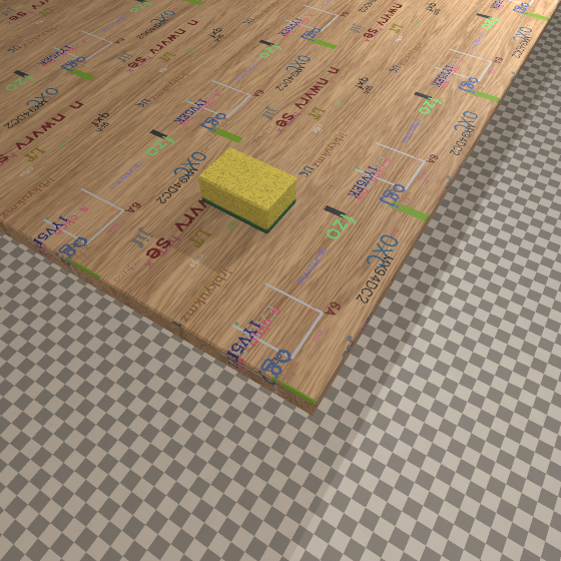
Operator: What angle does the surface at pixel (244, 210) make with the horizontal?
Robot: about 90 degrees
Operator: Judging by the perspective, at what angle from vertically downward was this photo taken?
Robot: about 36 degrees
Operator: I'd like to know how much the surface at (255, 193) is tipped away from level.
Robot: about 0 degrees
